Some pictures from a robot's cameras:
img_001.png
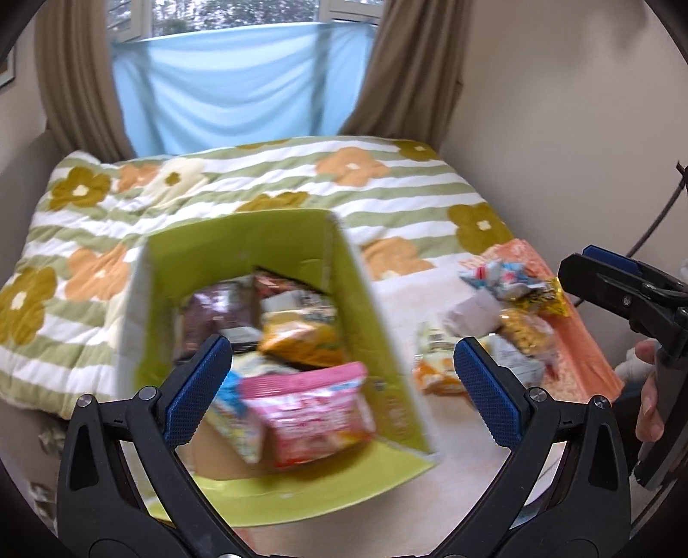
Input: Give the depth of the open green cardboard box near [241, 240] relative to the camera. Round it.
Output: 35 centimetres
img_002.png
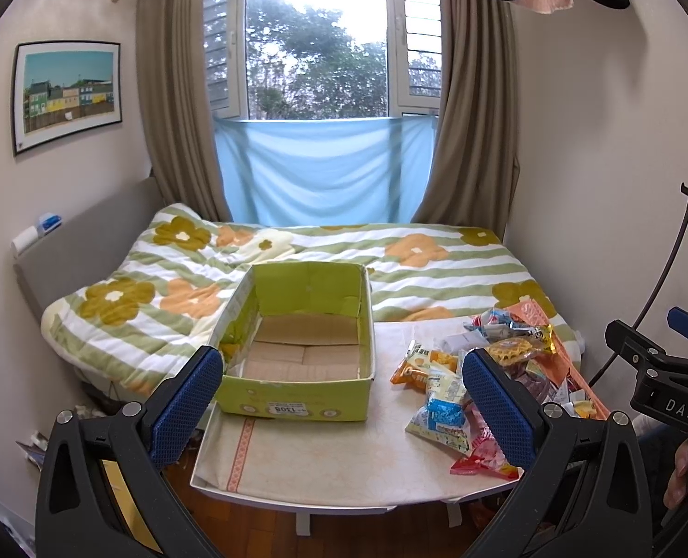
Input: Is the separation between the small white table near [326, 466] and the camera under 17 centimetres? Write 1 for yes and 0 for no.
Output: 0
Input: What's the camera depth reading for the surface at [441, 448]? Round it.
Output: 40 centimetres
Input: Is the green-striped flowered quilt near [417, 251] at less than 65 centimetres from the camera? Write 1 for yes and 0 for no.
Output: 0
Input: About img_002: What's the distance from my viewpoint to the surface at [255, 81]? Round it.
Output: 148 centimetres
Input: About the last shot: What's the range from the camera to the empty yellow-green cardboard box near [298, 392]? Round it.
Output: 39 centimetres
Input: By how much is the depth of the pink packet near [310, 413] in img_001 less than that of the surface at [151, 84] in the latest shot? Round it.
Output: 101 centimetres
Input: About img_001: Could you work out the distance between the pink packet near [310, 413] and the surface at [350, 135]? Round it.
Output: 148 centimetres
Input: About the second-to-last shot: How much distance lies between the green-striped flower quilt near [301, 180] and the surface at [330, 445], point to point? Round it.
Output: 93 centimetres
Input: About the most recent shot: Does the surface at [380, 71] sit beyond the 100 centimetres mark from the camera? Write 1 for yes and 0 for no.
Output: 1
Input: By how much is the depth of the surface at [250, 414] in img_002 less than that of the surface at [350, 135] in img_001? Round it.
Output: 96 centimetres
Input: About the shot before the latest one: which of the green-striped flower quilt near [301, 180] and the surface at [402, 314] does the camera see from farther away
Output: The green-striped flower quilt near [301, 180]
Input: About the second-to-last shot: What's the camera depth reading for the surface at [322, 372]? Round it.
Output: 26 centimetres
